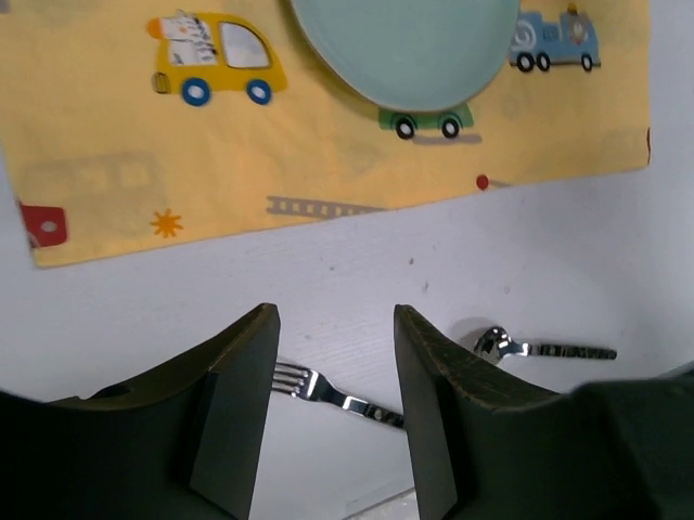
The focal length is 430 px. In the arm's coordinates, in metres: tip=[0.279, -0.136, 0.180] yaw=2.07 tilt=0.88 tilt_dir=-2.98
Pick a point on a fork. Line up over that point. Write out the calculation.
Fork: pixel (299, 381)
Going straight down, the gripper lands at: (253, 272)
Error right in the image ≈ 0.034 m
Error up in the image ≈ -0.087 m
Image right, in the arm's axes = (cos(yaw), sin(yaw)) = (cos(2.07), sin(2.07)) = (-0.479, 0.878)
Image up, in the arm's axes = (-sin(yaw), cos(yaw)) = (-0.878, -0.479)
Move = error right × image right + error up × image up = 0.034 × (-0.479, 0.878) + (-0.087) × (-0.878, -0.479) = (0.060, 0.072) m
New position = tip + move = (0.279, -0.136) + (0.060, 0.072) = (0.339, -0.064) m
Length of the move = √(0.060² + 0.072²) = 0.094 m
Lined up already (within 0.02 m)? 0.094 ≥ 0.02, so no
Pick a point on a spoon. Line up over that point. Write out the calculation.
Spoon: pixel (495, 343)
Going straight down, the gripper lands at: (253, 272)
Error right in the image ≈ 0.213 m
Error up in the image ≈ -0.073 m
Image right, in the arm's axes = (cos(yaw), sin(yaw)) = (cos(2.07), sin(2.07)) = (-0.479, 0.878)
Image up, in the arm's axes = (-sin(yaw), cos(yaw)) = (-0.878, -0.479)
Move = error right × image right + error up × image up = 0.213 × (-0.479, 0.878) + (-0.073) × (-0.878, -0.479) = (-0.038, 0.222) m
New position = tip + move = (0.279, -0.136) + (-0.038, 0.222) = (0.241, 0.086) m
Length of the move = √((-0.038)² + 0.222²) = 0.225 m
Lined up already (within 0.02 m)? 0.225 ≥ 0.02, so no
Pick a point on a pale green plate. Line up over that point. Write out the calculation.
Pale green plate: pixel (410, 54)
Going straight down, the gripper lands at: (253, 272)
Error right in the image ≈ 0.121 m
Error up in the image ≈ 0.165 m
Image right, in the arm's axes = (cos(yaw), sin(yaw)) = (cos(2.07), sin(2.07)) = (-0.479, 0.878)
Image up, in the arm's axes = (-sin(yaw), cos(yaw)) = (-0.878, -0.479)
Move = error right × image right + error up × image up = 0.121 × (-0.479, 0.878) + 0.165 × (-0.878, -0.479) = (-0.203, 0.027) m
New position = tip + move = (0.279, -0.136) + (-0.203, 0.027) = (0.076, -0.109) m
Length of the move = √((-0.203)² + 0.027²) = 0.205 m
Lined up already (within 0.02 m)? 0.205 ≥ 0.02, so no
